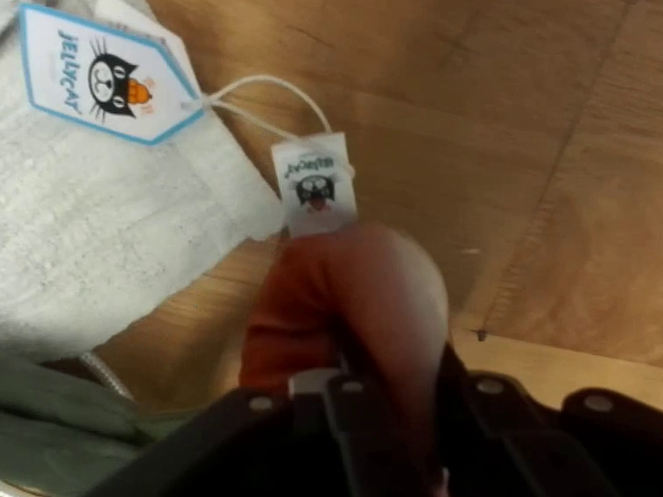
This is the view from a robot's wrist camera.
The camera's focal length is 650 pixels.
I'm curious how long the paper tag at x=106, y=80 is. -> 5 cm
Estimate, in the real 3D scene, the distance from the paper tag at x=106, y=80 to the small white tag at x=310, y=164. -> 7 cm
